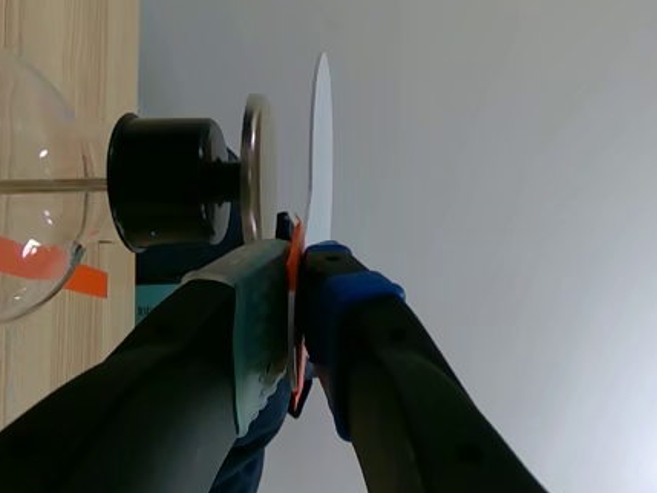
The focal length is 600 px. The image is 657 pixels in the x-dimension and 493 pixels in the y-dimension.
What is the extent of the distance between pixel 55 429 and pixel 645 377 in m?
1.526

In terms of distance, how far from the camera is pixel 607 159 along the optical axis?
1078 mm

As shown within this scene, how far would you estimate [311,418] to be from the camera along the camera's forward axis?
144.8 centimetres

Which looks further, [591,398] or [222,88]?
[591,398]

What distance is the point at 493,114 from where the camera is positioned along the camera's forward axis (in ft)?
3.402

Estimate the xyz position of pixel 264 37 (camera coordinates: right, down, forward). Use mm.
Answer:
(-103, -337, 972)

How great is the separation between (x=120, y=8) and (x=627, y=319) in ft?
3.837

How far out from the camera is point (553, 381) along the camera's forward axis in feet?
4.484

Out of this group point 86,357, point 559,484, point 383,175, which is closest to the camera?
point 86,357

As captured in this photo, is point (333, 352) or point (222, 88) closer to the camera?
point (333, 352)

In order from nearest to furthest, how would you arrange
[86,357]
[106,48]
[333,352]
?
[333,352], [86,357], [106,48]

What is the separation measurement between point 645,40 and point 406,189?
1.551ft

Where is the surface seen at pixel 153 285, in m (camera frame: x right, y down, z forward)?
(-0.164, 0.037, 0.573)

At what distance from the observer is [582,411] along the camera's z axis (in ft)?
4.655

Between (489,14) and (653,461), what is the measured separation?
49.32 inches

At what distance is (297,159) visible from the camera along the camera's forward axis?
1078 mm

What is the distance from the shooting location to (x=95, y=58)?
45.1cm

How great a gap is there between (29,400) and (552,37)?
937mm

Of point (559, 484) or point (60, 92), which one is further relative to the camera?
point (559, 484)

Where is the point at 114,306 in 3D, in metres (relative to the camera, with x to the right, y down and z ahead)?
(-0.162, 0.046, 0.461)

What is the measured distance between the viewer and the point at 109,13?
1.581 ft

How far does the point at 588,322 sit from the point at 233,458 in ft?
3.130

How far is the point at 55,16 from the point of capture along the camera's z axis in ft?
1.271
